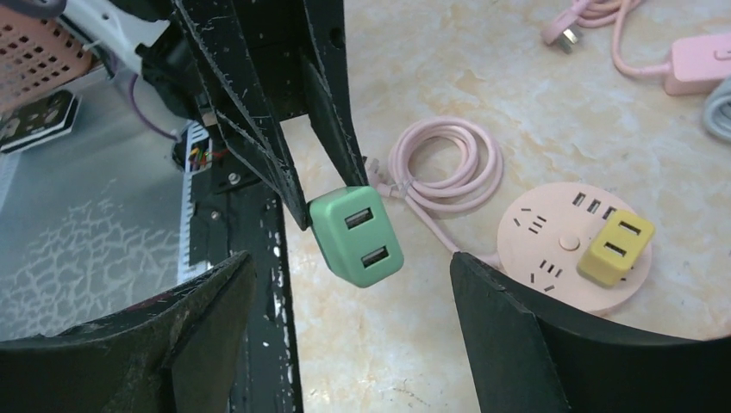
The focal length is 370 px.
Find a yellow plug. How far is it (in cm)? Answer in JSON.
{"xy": [617, 245], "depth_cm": 23.6}
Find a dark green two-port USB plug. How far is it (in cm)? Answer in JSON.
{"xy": [353, 232], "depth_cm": 15.3}
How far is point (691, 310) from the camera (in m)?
0.269
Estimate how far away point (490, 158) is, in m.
0.351
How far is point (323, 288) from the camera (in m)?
0.365
